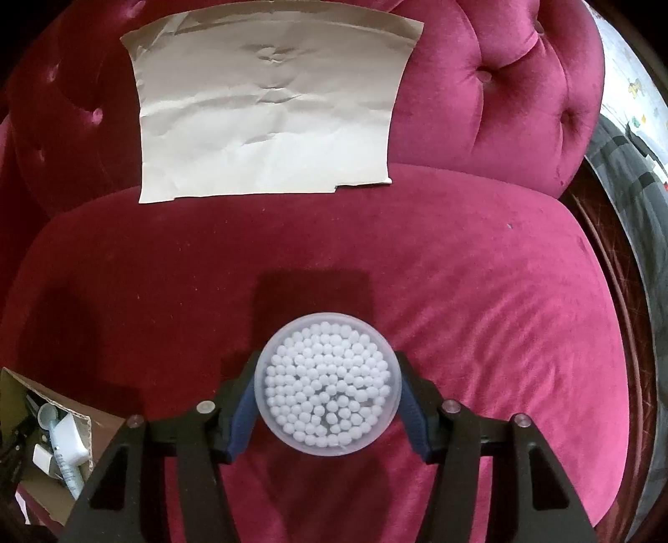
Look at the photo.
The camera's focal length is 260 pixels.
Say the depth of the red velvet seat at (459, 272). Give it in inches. About 8 in from the camera.
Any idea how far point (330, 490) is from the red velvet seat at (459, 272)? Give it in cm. Looks like 21 cm.
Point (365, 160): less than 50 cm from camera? yes
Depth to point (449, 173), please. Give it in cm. Its depth is about 29 cm.
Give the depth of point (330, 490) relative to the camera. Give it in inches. Looks like 5 in.
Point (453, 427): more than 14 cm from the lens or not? no
